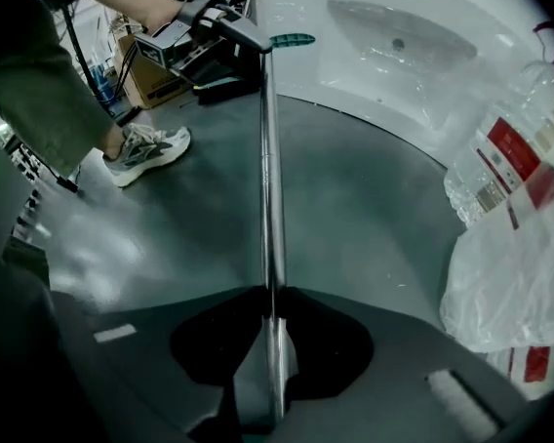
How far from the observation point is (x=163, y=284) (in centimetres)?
19.1

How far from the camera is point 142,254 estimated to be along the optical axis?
214 millimetres

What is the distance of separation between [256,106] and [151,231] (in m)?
0.530

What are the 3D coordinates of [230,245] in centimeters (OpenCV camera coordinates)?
(-7.1, 3.7, 22.0)

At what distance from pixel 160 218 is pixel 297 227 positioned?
26.6cm

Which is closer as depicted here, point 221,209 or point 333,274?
point 333,274

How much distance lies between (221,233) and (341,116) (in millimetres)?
537

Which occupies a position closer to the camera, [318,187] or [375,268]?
[375,268]

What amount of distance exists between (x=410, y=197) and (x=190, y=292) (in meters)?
0.453

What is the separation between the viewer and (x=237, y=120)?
41.4 cm

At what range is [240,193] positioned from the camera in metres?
0.267

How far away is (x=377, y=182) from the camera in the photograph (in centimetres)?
27.8

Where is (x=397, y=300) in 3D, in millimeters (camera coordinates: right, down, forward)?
(182, 120, 171)

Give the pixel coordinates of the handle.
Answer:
[267,168]

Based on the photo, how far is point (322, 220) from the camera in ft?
0.792

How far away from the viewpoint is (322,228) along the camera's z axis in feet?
0.768

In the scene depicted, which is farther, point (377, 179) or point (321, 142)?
point (321, 142)

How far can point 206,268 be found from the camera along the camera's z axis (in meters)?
0.204
